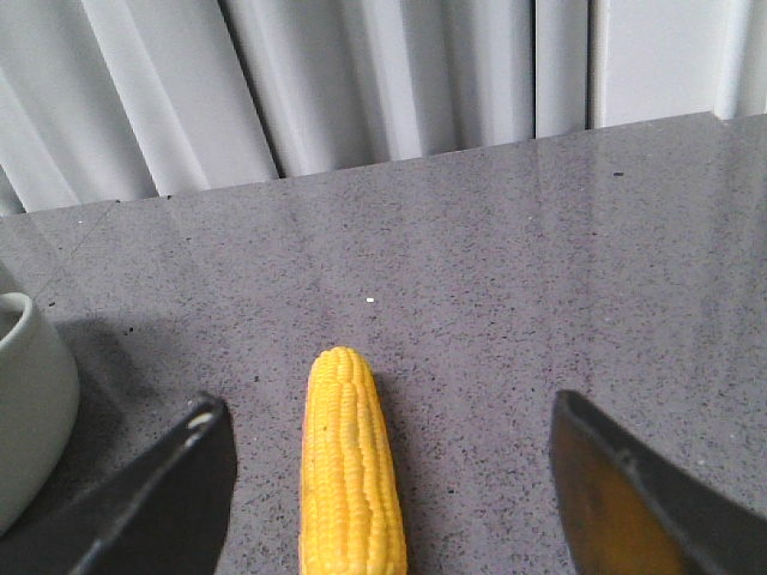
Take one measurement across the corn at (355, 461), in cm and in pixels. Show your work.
Real size ~ 4.6 cm
Edge pixels: (302, 461), (391, 461)
Apparent size = 391 - 302 = 89 px
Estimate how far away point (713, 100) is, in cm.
62.4
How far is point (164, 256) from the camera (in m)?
0.59
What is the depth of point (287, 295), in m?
0.50
